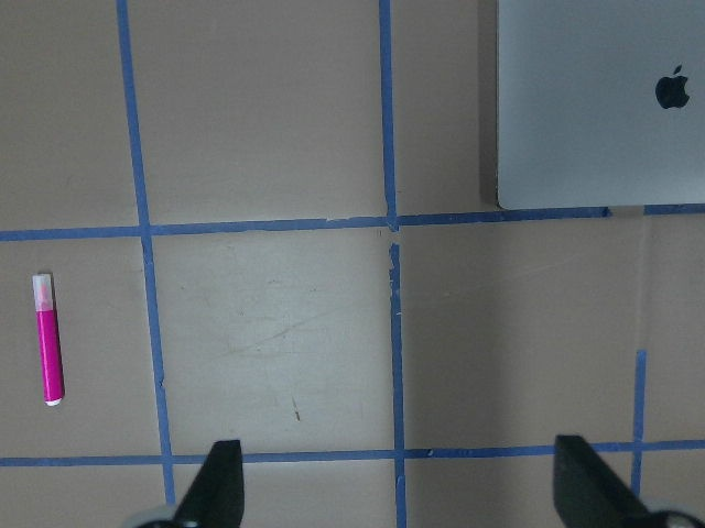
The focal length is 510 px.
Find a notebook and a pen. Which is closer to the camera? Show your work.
Notebook: at (595, 98), depth ~ 45.4 cm
Pen: at (47, 338), depth ~ 50.2 cm
Comparison: 45.4 < 50.2
Closer to the camera: notebook
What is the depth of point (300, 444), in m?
0.517
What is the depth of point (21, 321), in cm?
50.4
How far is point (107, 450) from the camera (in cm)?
52.3
